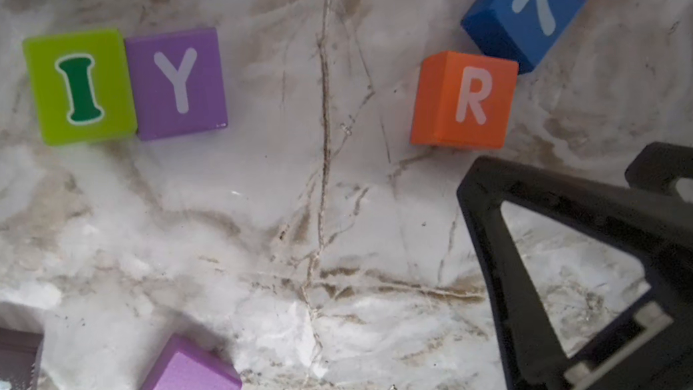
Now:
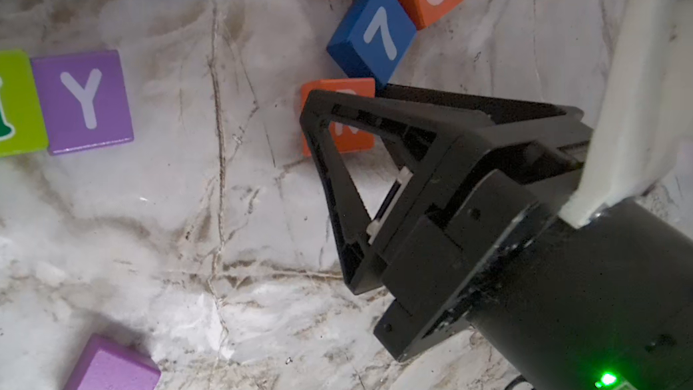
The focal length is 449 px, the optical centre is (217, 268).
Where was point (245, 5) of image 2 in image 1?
out of view
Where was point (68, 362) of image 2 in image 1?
[147, 361]
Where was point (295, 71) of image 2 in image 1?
[421, 51]
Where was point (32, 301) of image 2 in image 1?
[115, 294]
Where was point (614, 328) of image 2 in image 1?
moved
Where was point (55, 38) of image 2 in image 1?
[153, 19]
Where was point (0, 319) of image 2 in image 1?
[83, 309]
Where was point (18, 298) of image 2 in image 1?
[102, 289]
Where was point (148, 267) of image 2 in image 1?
[236, 267]
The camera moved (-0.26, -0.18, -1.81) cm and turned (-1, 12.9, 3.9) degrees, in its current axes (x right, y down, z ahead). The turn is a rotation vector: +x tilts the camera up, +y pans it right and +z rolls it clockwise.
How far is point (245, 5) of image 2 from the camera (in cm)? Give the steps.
In image 1: out of view, so can't triangulate
Estimated depth ~ 18.4 cm
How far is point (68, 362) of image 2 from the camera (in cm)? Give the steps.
In image 1: (147, 361)
Lens distortion: small
With the camera's turn undone = (147, 361) rotated by (1, -12.9, -3.9) degrees = (45, 367)
Parallax in x = 45 - 68 = -23 px
Pixels from centre = 45 - 217 = -172 px
Depth = (focal length * move right - pixels from centre * move ahead) / parallax = (449 * (-0.26) - (-172) * (-1.81)) / (-23) = (-116.74 - 311.32) / (-23) = -428.06 / (-23) = 18.6 cm
